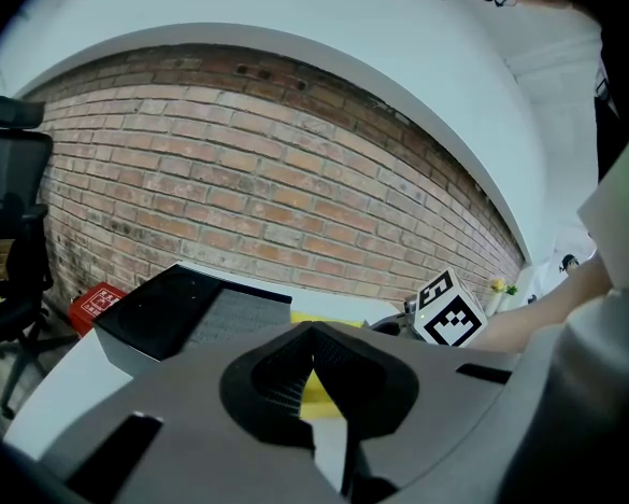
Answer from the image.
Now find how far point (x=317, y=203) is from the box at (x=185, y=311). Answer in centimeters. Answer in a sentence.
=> Going straight from the box at (x=185, y=311) to point (x=317, y=203) covers 41.6 centimeters.
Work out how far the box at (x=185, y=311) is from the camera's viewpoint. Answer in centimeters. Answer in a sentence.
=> From where the picture was taken, the box at (x=185, y=311) is about 18.2 centimeters away.
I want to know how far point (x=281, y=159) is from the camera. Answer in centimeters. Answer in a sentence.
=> From the lens, point (x=281, y=159) is about 41.3 centimeters away.
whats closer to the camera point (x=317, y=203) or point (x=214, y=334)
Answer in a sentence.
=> Between point (x=317, y=203) and point (x=214, y=334), the one that comes first in depth is point (x=214, y=334).
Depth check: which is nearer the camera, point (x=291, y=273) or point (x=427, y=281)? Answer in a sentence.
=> Depth-wise, of point (x=291, y=273) and point (x=427, y=281), the nearer is point (x=291, y=273).
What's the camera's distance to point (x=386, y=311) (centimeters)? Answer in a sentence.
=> From the look of it, point (x=386, y=311) is 56.4 centimeters from the camera.
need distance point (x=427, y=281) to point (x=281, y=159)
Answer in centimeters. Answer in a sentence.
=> A string stretched from point (x=427, y=281) to point (x=281, y=159) would measure 80.3 centimeters.
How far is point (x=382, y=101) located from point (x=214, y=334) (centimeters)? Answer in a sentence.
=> Going straight from point (x=382, y=101) to point (x=214, y=334) covers 76.4 centimeters.
